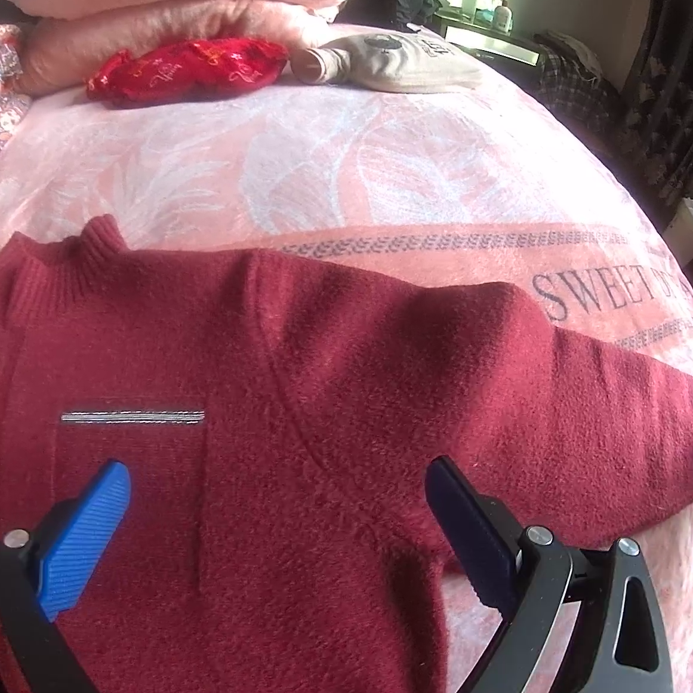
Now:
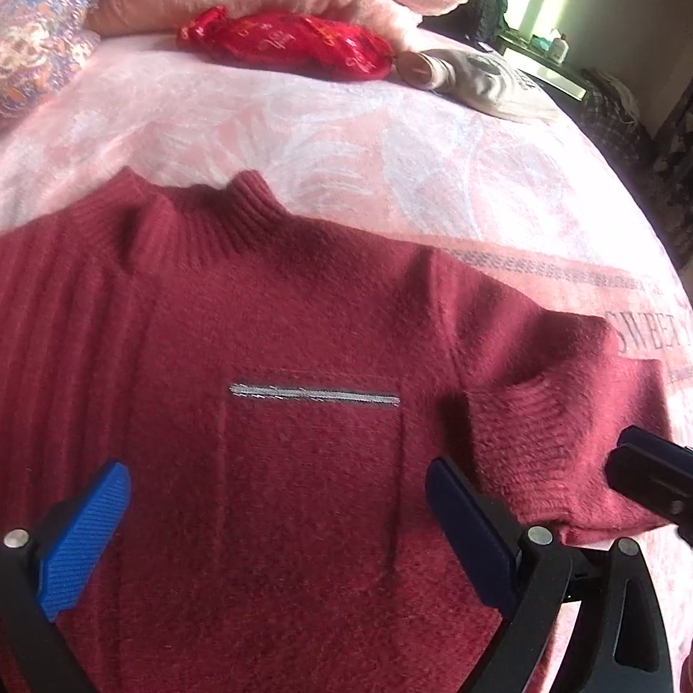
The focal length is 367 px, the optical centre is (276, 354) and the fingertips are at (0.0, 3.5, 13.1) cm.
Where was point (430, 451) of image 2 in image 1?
[235, 468]
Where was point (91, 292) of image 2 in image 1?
out of view
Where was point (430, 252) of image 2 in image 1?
[251, 256]
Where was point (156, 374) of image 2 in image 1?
[16, 410]
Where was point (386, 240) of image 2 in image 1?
[204, 254]
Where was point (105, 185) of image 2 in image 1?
[0, 252]
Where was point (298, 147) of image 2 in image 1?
[162, 178]
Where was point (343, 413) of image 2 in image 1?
[147, 433]
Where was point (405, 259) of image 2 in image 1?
[222, 269]
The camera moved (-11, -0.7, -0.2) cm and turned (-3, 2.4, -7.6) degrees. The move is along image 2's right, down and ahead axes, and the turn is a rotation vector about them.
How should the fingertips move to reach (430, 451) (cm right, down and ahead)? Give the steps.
Match in image 1: (235, 468)
Lens distortion: too large to triangulate
Depth by eye: about 16.8 cm
Right of the camera: about 7.7 cm
Down from the camera: about 4.9 cm
Offset = (right, down, depth) - fingertips = (7.7, 4.9, 16.8) - (0.0, 3.5, 13.1) = (7.7, 1.4, 3.7) cm
Would the fingertips close on that exact spot? no
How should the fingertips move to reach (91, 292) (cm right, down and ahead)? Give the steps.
Match in image 1: out of view, so can't triangulate
Depth by eye: about 19.4 cm
Right of the camera: about -10.9 cm
Down from the camera: about -3.6 cm
Offset = (right, down, depth) - fingertips = (-10.9, -3.6, 19.4) - (0.0, 3.5, 13.1) = (-10.9, -7.1, 6.3) cm
Would the fingertips close on that exact spot? no
